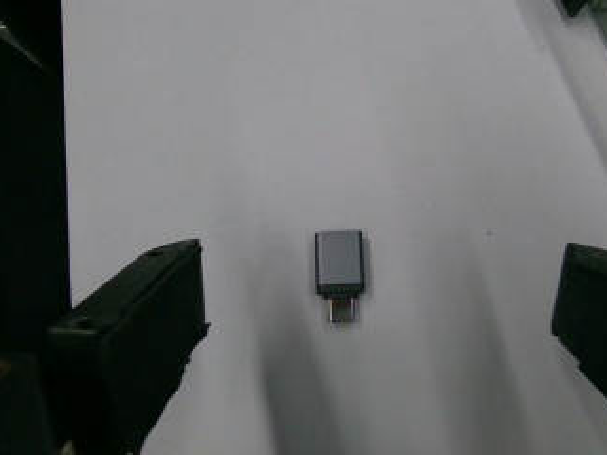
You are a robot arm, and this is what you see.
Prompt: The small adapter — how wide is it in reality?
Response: Approximately 0.5 inches.

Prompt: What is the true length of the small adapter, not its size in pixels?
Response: 1.0 inches or so.

